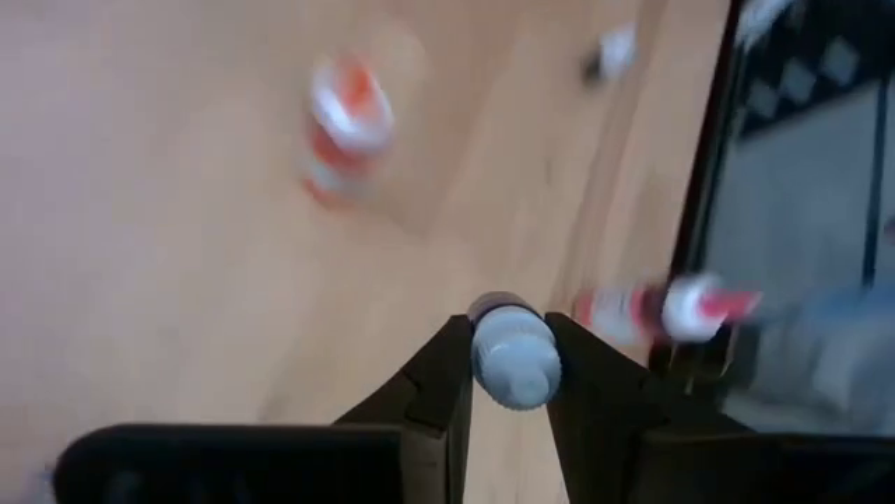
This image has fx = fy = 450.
How long is the small bottle at (676, 312) from one end to the other, in centimetres? Leave out the unit.
11.2
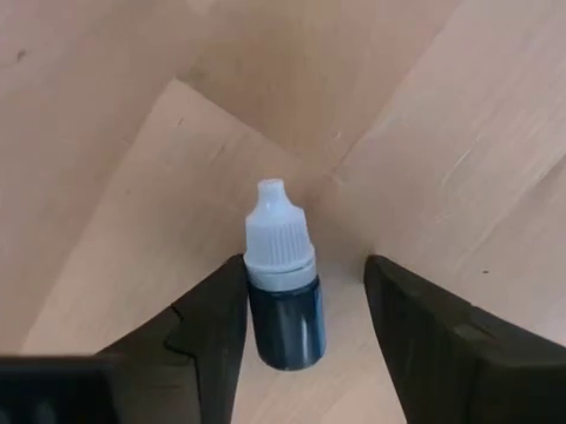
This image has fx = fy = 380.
How long is the white-tipped bottle from one end to the other, in centimetres? Leave out the unit.
5.0
